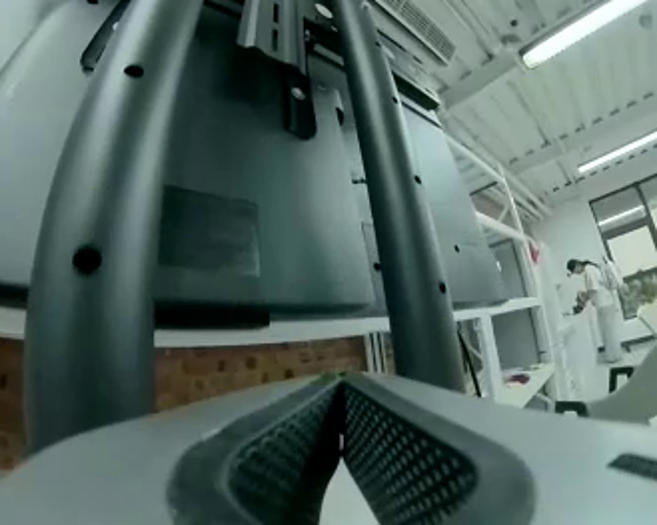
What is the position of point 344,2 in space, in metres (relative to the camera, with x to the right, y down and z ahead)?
(0.020, -0.335, 0.305)

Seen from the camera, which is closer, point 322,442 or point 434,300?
point 322,442

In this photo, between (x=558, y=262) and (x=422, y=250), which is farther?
(x=558, y=262)

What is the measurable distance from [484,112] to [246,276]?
125.29 inches

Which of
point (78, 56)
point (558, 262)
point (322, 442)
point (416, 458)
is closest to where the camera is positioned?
point (416, 458)

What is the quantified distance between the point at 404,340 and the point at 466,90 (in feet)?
8.823

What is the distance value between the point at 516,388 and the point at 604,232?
4.544 m

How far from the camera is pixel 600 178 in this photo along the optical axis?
3.843 meters

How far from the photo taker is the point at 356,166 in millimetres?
315

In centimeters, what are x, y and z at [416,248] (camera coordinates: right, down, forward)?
(6.1, -0.9, 20.3)

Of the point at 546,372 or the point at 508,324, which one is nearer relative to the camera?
the point at 546,372

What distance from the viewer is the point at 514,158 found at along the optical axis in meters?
3.362

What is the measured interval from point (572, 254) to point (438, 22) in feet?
14.282

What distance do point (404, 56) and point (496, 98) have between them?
2.634m

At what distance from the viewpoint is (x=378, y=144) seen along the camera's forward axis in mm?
227

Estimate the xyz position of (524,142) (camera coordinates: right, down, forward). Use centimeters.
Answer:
(235.9, -138.7, 303.4)

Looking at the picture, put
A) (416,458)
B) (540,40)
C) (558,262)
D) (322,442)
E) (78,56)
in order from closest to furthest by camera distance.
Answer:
(416,458) < (322,442) < (78,56) < (540,40) < (558,262)

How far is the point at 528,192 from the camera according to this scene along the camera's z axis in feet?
12.740

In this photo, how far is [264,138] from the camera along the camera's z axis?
25.1cm

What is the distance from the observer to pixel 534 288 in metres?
1.850

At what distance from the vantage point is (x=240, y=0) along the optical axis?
0.883 ft

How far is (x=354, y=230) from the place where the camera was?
27.7cm

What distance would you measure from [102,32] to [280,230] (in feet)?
0.805
